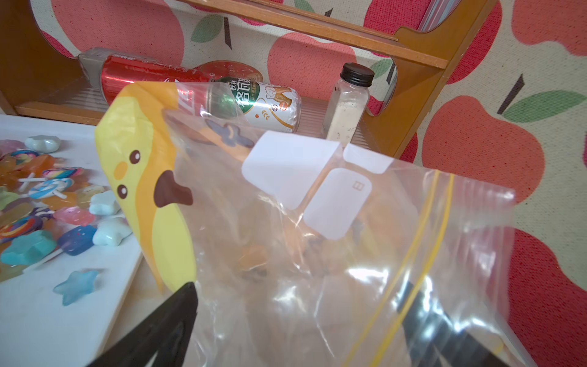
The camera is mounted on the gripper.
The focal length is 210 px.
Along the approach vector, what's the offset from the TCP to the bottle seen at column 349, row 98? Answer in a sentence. Projected onto the approach axis, the distance from the fingertips to the bottle seen at column 349, row 98 comes to 23.1 centimetres.
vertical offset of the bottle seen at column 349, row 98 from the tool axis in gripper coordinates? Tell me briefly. It's 5.3 centimetres up in the gripper's frame.
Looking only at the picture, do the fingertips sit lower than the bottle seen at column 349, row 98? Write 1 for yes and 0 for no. 1.
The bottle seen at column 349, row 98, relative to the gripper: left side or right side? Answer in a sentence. Aligning the TCP with the bottle seen at column 349, row 98 requires a shift to the right.
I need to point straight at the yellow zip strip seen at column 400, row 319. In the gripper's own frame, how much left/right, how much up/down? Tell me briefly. The gripper should go 7.8 centimetres right and 6.8 centimetres down.
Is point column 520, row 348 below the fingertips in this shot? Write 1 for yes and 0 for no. 1.
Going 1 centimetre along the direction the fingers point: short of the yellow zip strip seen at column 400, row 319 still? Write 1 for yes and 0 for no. 1
